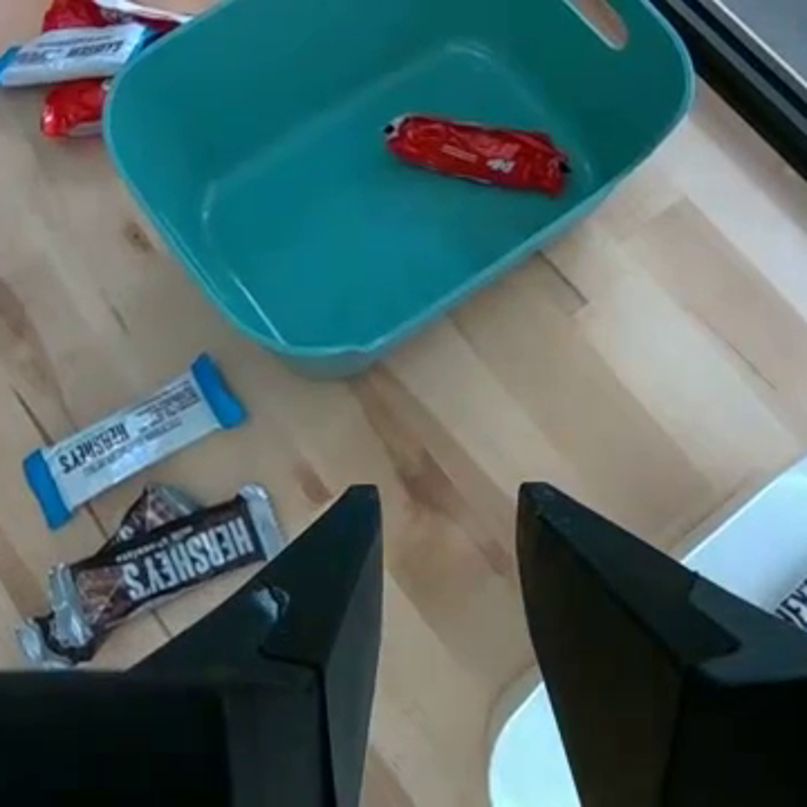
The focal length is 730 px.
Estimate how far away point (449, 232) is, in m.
0.34
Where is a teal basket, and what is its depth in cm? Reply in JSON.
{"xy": [335, 243], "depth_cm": 33.8}
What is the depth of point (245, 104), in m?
0.32
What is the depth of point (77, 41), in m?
0.34
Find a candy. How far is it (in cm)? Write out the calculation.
Location: (507, 158)
Edge pixels: (387, 139), (567, 166)
Apparent size = √((567 − 387)² + (166 − 139)²) = 182 px
Physical size ≈ 8.3 cm
Distance from the camera = focal length × physical size / apparent size = 730 × 8.3 / 182 = 33.3 cm
